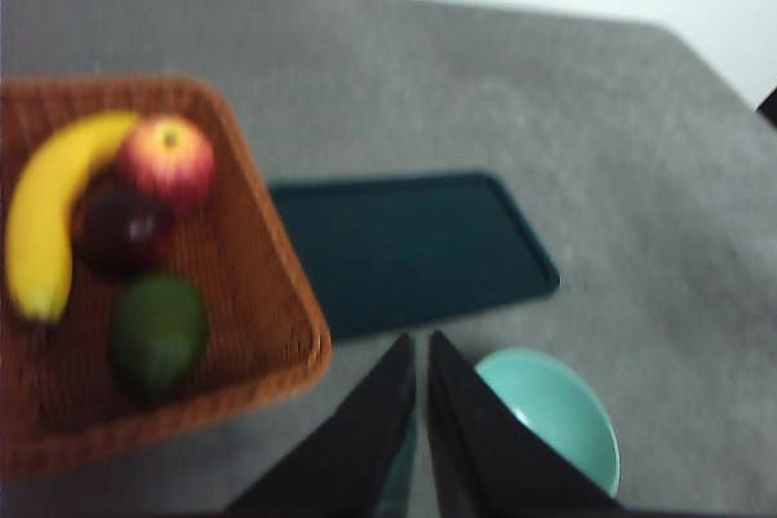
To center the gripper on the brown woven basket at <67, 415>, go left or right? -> left
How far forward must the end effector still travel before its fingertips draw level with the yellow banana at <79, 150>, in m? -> 0.302 meters
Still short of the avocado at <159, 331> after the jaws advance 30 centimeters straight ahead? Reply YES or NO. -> NO
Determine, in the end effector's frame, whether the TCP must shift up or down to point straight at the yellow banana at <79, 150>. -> down
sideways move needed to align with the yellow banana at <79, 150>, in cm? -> 24.5 centimeters to the left
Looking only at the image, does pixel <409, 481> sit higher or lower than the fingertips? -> lower
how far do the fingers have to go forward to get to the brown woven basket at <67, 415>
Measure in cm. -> 17.7 centimeters
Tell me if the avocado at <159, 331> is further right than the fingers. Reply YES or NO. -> NO
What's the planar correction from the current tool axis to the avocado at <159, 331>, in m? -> 0.156 meters to the left, then 0.118 meters down
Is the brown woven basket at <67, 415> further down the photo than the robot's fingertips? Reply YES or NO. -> YES
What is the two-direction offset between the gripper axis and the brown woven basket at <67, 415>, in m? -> 0.211 meters to the left, then 0.165 meters down
